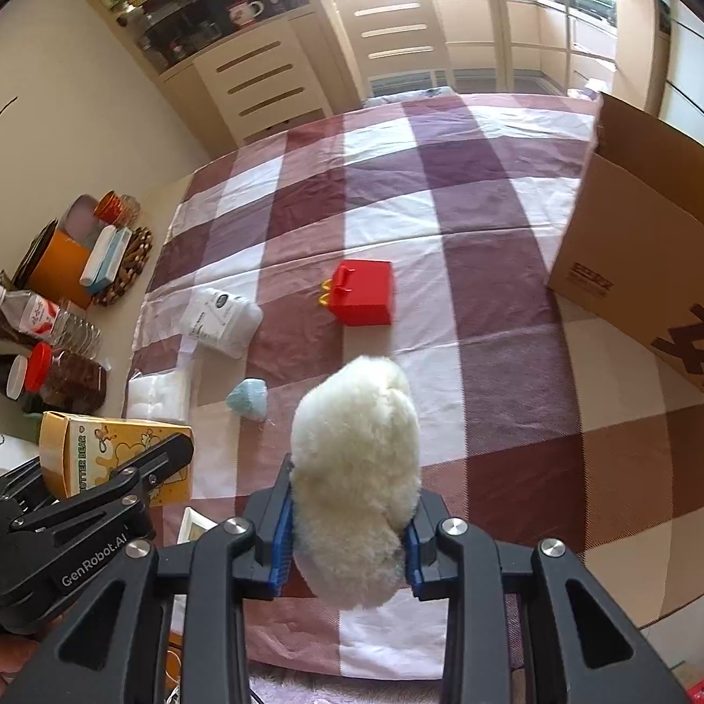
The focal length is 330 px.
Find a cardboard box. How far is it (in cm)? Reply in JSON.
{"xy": [80, 448], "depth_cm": 10.9}
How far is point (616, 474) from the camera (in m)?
0.202
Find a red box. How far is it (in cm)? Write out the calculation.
Location: (360, 284)
Edge pixels: (327, 292), (392, 292)
Size in the image = 392 - 327 = 65 px
True size ≈ 5.9 cm
Depth = focal length · true size / size in the image = 330 · 5.9 / 65 = 30.0 cm
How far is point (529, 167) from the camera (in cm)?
31.8
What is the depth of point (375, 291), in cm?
28.0
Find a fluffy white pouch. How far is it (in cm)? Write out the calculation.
Location: (354, 434)
Edge pixels: (292, 484), (420, 480)
Size in the image = √((420 - 292)² + (484 - 480)²) = 128 px
True size ≈ 3.5 cm
Depth = focal length · true size / size in the image = 330 · 3.5 / 128 = 9.0 cm
